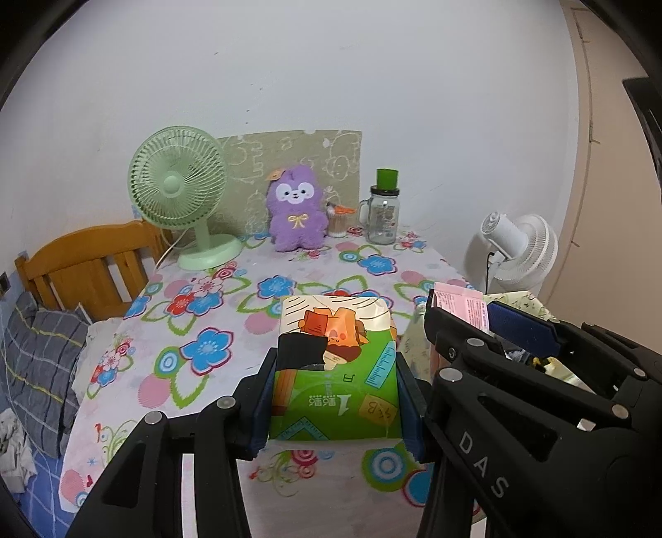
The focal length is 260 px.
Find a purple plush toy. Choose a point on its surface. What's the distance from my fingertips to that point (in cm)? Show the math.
Where the fingertips would meet: pixel (333, 355), depth ≈ 13.1 cm
Purple plush toy: pixel (295, 206), depth ≈ 56.6 cm
Ahead = object depth - fingertip depth = 56.6 - 13.1 = 43.5 cm
Right of the fingertips ≈ -8.8 cm
Down from the fingertips ≈ -22.6 cm
Distance = √(ahead² + right² + down²) = √(43.5² + (-8.8)² + (-22.6)²) = 49.8 cm
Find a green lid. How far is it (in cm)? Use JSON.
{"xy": [387, 180], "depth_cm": 54.8}
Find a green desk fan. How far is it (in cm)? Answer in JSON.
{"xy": [181, 195], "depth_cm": 39.5}
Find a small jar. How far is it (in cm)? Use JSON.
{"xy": [337, 223], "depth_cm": 64.3}
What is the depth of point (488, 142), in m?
0.64
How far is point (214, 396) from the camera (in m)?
0.27
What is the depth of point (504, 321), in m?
0.12
